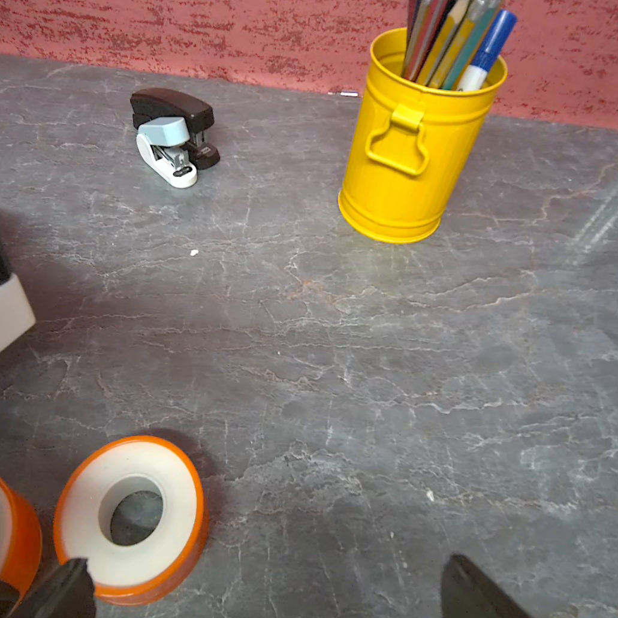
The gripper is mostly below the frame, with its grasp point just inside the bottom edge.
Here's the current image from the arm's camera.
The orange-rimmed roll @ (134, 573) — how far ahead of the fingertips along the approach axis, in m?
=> 0.057 m
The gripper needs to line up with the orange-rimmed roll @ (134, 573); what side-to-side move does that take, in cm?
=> left: 5.8 cm
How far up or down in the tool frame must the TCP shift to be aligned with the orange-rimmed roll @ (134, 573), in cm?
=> down: 7.5 cm
